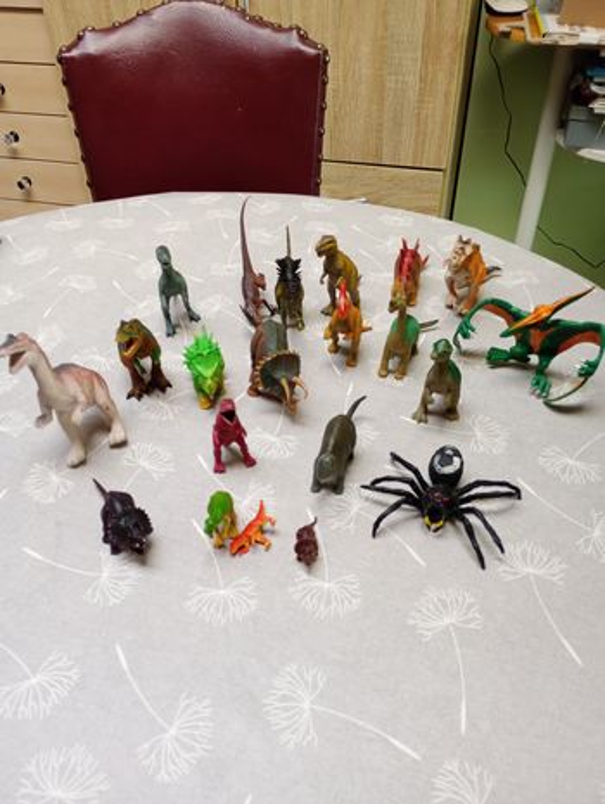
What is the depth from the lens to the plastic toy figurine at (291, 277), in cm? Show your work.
Edge pixels: (287, 225), (289, 327)
Actual size across the line of sight: about 12.6 cm
Size in pixels = sqrt((289 - 287)^2 + (327 - 225)^2) = 102 px
Focal length: about 650 px
Depth = focal length * actual size / size in pixels = 650 * 12.6 / 102 = 80.3 cm
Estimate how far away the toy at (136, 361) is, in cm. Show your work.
Edge pixels: (134, 318), (148, 394)
Actual size across the line of sight: about 8.0 cm
Size in pixels = sqrt((148 - 134)^2 + (394 - 318)^2) = 77 px
Depth = focal length * actual size / size in pixels = 650 * 8.0 / 77 = 67.5 cm
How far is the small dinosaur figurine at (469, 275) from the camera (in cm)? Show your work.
Edge pixels: (484, 259), (445, 306)
Actual size across the line of sight: about 7.4 cm
Size in pixels = sqrt((484 - 445)^2 + (306 - 259)^2) = 61 px
Depth = focal length * actual size / size in pixels = 650 * 7.4 / 61 = 78.9 cm
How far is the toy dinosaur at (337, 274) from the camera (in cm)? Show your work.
Edge pixels: (322, 235), (331, 314)
Actual size across the line of sight: about 11.0 cm
Size in pixels = sqrt((331 - 322)^2 + (314 - 235)^2) = 80 px
Depth = focal length * actual size / size in pixels = 650 * 11.0 / 80 = 89.4 cm
